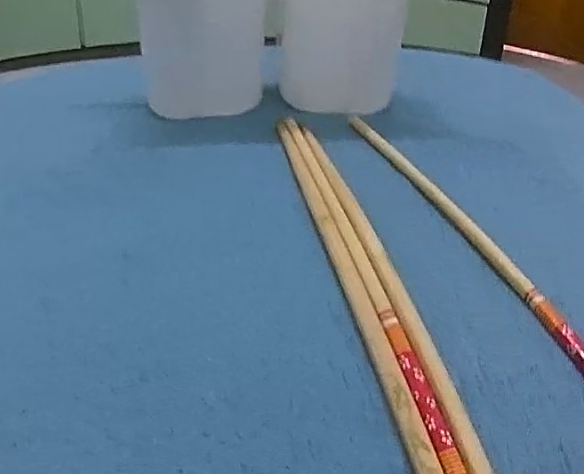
Relative to the camera, is the spot at <155, 367> nearer than the spot at <75, 247>? Write 1 for yes and 0 for no.
=> 1
Give a pixel on the blue table cloth, and its distance along the optical axis in inches.
=> <96, 331>, 6.5 inches
If you measured from the camera, would the spot at <457, 427> or the single red-ended chopstick located at <579, 348> be closer?
=> The spot at <457, 427>
How far is the spot at <463, 176> from where the picture was taken?
=> 10.3 inches
